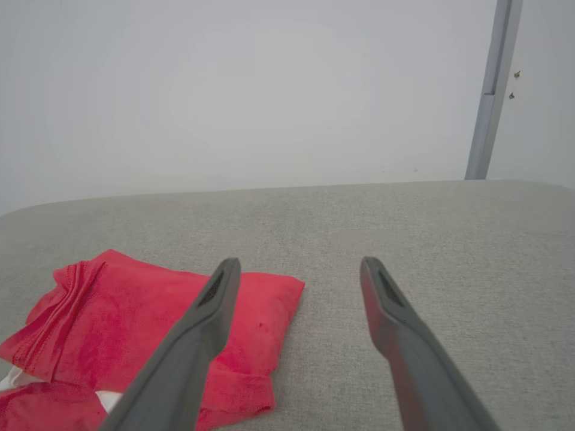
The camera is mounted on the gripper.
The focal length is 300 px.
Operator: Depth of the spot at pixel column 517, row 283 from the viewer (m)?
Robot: 0.251m
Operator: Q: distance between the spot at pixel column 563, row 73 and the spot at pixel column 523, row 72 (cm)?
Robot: 7.6cm
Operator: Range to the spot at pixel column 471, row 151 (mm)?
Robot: 595mm
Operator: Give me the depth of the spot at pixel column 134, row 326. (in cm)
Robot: 21.6cm
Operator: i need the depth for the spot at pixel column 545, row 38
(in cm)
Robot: 49.0cm
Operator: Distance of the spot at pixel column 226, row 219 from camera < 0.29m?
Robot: nope
